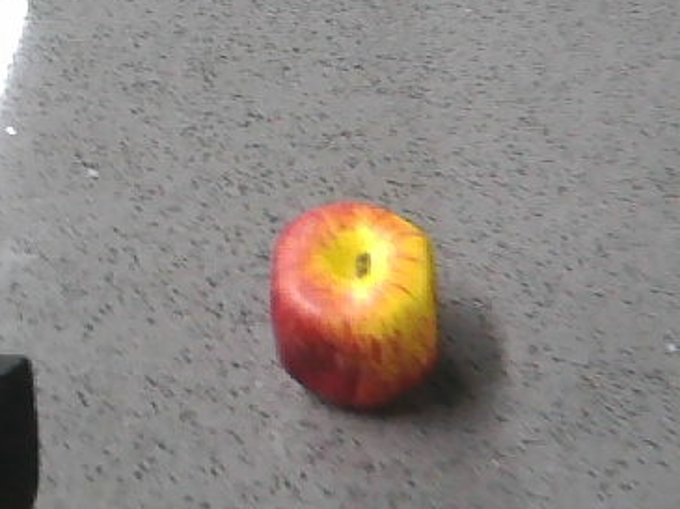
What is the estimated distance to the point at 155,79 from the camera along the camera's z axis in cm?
48.5

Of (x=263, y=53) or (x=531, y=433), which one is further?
(x=263, y=53)

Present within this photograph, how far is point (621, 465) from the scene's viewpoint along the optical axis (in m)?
0.363

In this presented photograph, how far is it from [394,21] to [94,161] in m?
0.194

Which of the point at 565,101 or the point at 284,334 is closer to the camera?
the point at 284,334

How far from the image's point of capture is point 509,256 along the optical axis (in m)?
0.426

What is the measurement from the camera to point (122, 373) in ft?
1.232

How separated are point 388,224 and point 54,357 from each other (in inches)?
5.73

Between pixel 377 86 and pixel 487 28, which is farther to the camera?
pixel 487 28

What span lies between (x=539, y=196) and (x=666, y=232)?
6.3 centimetres

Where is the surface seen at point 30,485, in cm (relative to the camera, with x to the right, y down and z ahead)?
(-3.6, 2.7, 11.3)

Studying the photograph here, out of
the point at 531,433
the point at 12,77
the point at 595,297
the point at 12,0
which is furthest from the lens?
the point at 12,0

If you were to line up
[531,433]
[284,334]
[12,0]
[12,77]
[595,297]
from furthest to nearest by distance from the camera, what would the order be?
[12,0], [12,77], [595,297], [531,433], [284,334]

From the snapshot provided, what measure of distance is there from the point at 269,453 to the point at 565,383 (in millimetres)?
126

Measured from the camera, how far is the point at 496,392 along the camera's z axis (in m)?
0.380

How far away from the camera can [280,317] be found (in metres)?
0.334

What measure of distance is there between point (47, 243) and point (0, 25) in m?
0.160

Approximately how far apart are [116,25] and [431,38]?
177 mm

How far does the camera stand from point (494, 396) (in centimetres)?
37.9

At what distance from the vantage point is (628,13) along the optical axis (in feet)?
1.804

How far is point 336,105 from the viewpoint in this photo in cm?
48.2

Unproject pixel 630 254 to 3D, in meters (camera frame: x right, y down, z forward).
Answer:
(0.137, 0.000, 0.430)

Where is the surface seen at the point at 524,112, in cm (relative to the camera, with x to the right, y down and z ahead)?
(9.9, -7.6, 48.8)
